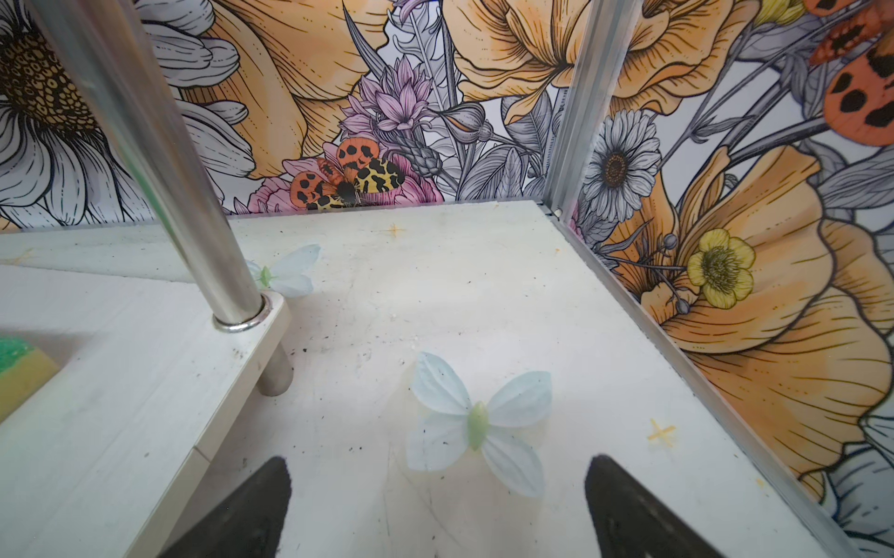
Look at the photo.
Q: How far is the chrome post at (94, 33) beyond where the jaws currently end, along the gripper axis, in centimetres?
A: 5.9 cm
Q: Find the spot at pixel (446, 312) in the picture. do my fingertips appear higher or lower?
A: lower
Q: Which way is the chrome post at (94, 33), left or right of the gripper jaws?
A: left
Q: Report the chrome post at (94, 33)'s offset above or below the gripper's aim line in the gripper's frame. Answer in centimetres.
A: 11.2 cm up
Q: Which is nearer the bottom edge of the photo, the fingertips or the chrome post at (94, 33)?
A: the fingertips
